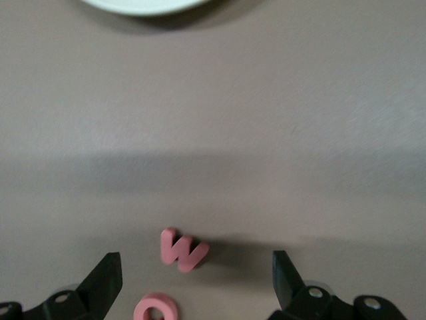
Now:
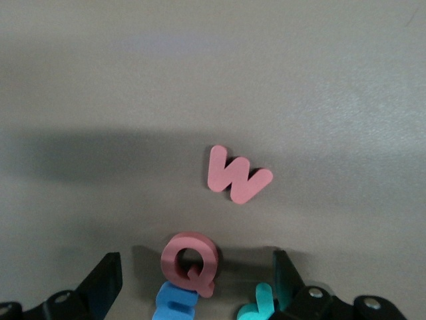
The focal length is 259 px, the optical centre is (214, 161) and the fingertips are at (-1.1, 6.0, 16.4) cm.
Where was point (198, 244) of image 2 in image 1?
[159, 304]
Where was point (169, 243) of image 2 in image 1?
[138, 304]
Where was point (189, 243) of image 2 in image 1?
[153, 302]
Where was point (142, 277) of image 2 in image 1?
out of view
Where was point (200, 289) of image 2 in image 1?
out of view
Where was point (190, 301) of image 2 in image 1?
out of view
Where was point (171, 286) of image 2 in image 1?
out of view
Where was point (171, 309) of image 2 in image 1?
out of view
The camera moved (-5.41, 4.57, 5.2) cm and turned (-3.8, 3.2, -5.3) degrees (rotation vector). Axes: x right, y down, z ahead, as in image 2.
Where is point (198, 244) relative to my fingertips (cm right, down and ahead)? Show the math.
Match in image 1: (159, 304)
Lens distortion: small
Corrected for the turn = (159, 304) rotated by (3.8, -3.2, 5.3) degrees = (134, 278)
Disparity in x = 134 − 198 = -64 px
Pixels from centre = 134 − 214 = -80 px
Depth = (focal length × move right − pixels from centre × move ahead) / disparity = (259 × (-5.41) − (-80) × 5.2) / (-64) = (-1401.19 − (-416)) / (-64) = -985.19 / (-64) = 15.4 cm
Right of the camera = (x − centre x) × depth / focal length = (198 − 214) × 15.4 / 259 = -1.0 cm
Down from the camera = (y − centre y) × depth / focal length = (244 − 161) × 15.4 / 259 = 4.9 cm
Offset = (right, down, depth) − fingertips = (-1.0, 4.9, 15.4) − (-1.1, 6.0, 16.4) = (0.1, -1.1, -1.0) cm
Between the fingers? maybe
